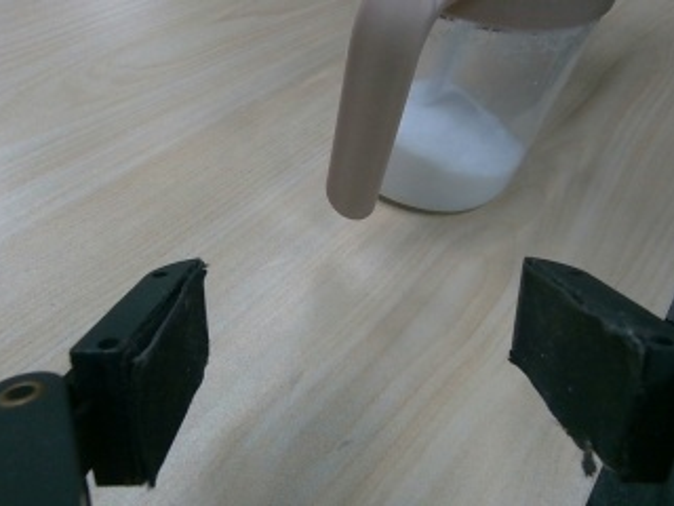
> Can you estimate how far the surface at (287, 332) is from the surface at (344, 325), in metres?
0.019 m
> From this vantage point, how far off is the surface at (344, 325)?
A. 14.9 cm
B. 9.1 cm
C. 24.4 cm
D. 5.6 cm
A
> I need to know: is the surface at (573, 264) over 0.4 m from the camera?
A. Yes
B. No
B
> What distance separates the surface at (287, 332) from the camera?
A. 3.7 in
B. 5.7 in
B
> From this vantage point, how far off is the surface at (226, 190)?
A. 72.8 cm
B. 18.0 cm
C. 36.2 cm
B
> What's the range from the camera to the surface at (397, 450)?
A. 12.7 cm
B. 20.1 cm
A
